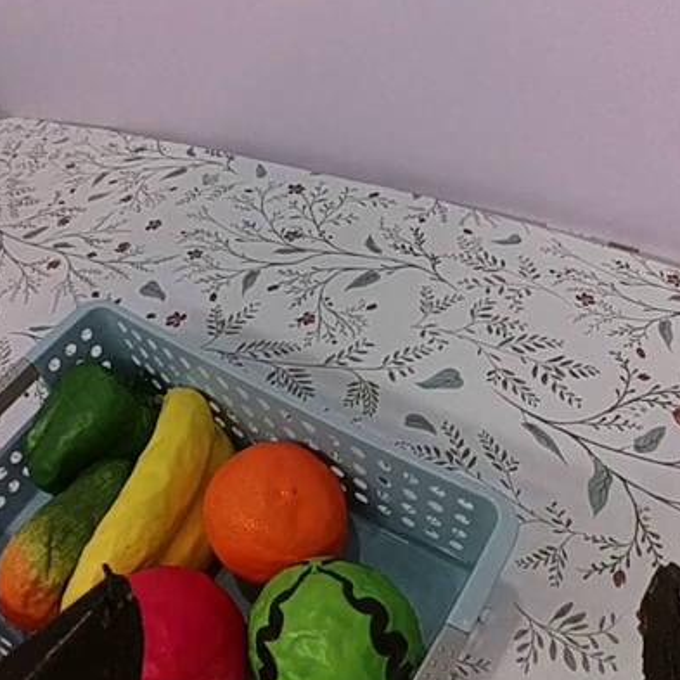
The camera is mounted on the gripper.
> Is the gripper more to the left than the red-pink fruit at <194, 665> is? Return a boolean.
False
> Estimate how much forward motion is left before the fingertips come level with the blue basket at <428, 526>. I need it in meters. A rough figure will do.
0.16 meters.
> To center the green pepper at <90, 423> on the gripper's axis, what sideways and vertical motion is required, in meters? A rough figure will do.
Left by 0.17 meters, down by 0.10 meters.
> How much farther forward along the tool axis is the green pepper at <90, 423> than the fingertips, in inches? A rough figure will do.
7 inches.
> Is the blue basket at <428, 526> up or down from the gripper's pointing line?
Down.
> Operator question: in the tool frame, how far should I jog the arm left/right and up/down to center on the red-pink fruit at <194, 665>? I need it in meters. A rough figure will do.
Left by 0.08 meters, down by 0.14 meters.
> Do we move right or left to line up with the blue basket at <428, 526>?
Right.
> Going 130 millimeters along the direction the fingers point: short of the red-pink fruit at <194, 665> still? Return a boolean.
False
